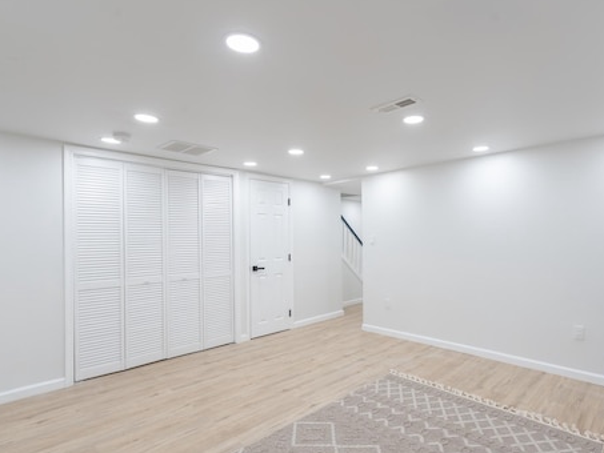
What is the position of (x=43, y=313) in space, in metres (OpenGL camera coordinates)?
(-2.39, -0.83, -3.51)

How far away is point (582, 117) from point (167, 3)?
2.96 m

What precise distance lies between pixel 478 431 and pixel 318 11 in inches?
109

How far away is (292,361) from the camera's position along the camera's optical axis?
384 cm

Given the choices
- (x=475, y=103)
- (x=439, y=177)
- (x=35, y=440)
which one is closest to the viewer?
(x=475, y=103)

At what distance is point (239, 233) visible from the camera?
15.9 feet

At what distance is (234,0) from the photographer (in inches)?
54.6

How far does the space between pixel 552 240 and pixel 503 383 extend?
153cm

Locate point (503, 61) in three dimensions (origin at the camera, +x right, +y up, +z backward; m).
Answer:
(1.09, 0.89, -1.67)

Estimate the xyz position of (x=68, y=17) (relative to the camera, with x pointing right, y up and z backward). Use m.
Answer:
(-0.96, 0.88, -1.58)

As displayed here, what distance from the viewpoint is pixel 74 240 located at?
368 centimetres

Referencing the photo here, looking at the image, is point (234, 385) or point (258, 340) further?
point (258, 340)

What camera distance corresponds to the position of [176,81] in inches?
84.6

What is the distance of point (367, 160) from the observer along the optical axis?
407cm

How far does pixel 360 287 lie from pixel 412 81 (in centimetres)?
572

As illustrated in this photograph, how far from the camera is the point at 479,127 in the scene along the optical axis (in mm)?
2738

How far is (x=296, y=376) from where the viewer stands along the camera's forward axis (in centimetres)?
341

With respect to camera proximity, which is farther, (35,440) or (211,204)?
(211,204)

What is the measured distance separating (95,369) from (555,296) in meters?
4.81

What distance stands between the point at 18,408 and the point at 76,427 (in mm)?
808

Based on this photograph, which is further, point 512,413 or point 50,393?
point 50,393

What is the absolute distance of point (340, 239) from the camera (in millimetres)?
6033

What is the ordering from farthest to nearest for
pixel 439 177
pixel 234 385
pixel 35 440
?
1. pixel 439 177
2. pixel 234 385
3. pixel 35 440
